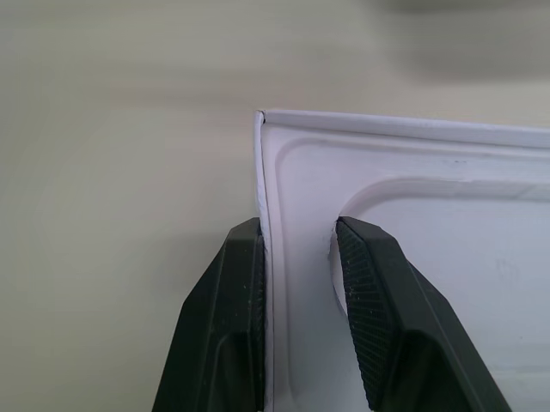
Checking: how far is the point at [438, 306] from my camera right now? The camera is separated from the point at [438, 306] by 6.2cm.
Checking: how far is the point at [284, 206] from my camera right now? The camera is separated from the point at [284, 206] by 10.1cm.
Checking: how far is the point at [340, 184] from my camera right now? The camera is separated from the point at [340, 184] by 10.7cm.
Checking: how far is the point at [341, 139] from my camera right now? The camera is separated from the point at [341, 139] by 11.2cm.
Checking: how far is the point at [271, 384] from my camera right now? The camera is separated from the point at [271, 384] by 7.0cm.
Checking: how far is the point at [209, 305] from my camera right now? The camera is separated from the point at [209, 305] by 6.4cm.
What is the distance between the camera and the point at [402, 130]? The point at [402, 130] sits 11.2cm from the camera.
